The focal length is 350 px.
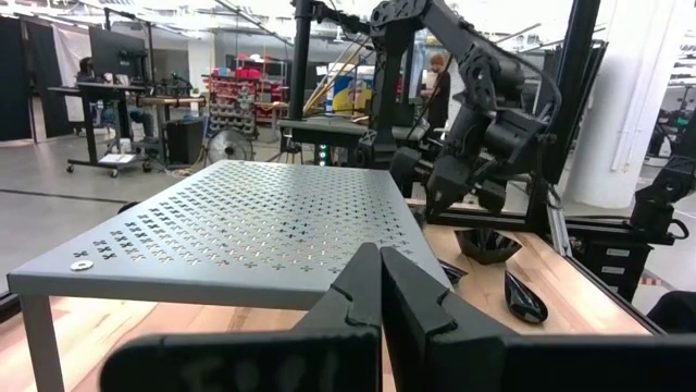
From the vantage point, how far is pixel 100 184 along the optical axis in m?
2.911

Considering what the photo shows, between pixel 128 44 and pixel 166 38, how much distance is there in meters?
0.803

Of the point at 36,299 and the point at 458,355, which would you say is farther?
the point at 36,299

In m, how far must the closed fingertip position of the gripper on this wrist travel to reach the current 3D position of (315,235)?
0.137

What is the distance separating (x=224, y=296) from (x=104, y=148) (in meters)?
4.231

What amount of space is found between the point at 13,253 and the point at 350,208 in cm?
242.7

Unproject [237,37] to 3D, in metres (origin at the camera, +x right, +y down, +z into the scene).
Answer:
(-1.347, -1.918, 4.155)

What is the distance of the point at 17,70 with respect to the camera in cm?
345.7

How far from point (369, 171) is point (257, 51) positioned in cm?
432.0

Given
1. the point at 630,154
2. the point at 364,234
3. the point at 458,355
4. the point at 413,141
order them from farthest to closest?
the point at 630,154
the point at 413,141
the point at 364,234
the point at 458,355

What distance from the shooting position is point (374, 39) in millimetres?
659

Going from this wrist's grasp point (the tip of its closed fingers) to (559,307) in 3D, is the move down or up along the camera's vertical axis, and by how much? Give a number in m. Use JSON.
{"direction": "down", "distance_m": 0.132}

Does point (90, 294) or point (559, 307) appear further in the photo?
point (559, 307)

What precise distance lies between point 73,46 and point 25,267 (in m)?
4.795

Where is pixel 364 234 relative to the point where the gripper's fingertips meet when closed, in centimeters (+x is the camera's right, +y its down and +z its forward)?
(0.0, 0.6, 14.0)

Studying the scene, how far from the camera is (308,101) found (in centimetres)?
127.9

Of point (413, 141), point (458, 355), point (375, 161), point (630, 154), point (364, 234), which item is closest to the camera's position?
point (458, 355)

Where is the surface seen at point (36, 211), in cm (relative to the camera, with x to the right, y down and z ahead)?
(-214.1, 8.4, 237.0)

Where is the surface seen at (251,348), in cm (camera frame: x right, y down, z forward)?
(-1.0, 1.5, 3.5)

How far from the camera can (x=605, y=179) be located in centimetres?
336.7

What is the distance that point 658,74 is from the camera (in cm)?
300.5

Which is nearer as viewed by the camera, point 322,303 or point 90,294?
point 322,303

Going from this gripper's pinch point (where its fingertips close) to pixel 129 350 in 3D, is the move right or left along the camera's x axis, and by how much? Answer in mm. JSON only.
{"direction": "left", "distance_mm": 33}

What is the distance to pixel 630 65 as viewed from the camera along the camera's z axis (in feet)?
10.015

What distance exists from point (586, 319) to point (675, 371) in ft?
1.745

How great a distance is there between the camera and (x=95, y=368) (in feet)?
1.007

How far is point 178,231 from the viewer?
23.1cm
